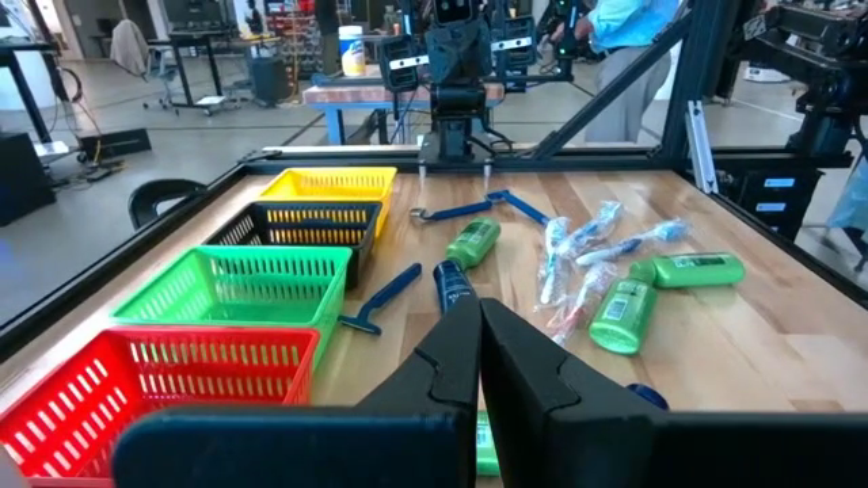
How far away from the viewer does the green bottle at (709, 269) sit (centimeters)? Depth: 40.8 cm.
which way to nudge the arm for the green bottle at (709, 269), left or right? That's right.
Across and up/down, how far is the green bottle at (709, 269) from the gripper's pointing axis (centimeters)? Move 24.4 cm to the right and 10.2 cm down.
